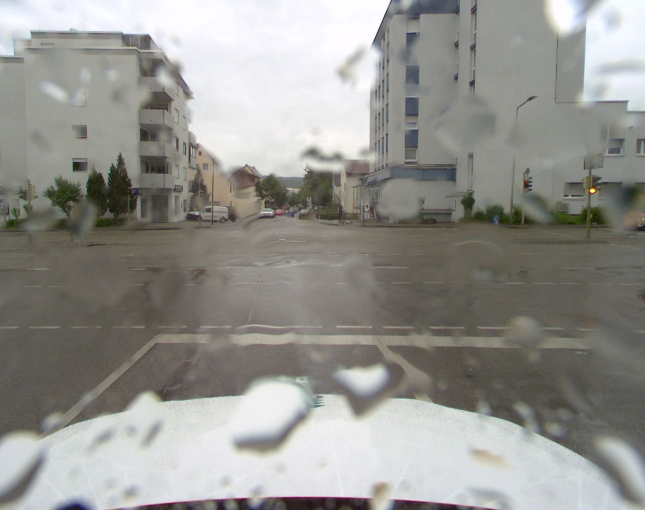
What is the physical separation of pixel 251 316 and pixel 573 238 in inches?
814

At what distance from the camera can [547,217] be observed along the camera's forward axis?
108 ft

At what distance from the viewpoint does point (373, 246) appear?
2105cm

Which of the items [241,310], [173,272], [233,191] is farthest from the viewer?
[233,191]

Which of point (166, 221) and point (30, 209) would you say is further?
point (166, 221)

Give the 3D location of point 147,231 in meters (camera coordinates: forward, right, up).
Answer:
(30.73, -12.58, 1.67)

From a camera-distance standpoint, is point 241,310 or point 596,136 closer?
point 241,310

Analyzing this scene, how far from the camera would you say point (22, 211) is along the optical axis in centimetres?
3553

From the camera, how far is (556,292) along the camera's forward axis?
1058 cm

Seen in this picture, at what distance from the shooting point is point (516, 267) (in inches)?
599

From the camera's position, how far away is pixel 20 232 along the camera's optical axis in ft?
96.8

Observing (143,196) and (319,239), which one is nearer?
(319,239)

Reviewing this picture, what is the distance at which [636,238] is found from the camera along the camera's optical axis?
2414 centimetres

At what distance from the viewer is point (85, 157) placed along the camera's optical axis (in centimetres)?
3561

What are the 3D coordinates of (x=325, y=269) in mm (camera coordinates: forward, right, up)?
(14526, 10, -429)

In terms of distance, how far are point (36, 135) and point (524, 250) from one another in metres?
37.1

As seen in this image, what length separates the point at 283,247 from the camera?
812 inches

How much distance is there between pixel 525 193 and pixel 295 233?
16.5 metres

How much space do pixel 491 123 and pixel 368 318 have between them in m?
31.5

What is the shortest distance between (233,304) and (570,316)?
5.91 metres

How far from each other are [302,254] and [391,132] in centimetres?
2538

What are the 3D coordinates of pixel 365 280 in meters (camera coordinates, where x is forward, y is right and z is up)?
(12.17, 1.07, -0.65)

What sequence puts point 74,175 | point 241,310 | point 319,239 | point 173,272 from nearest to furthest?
point 241,310
point 173,272
point 319,239
point 74,175
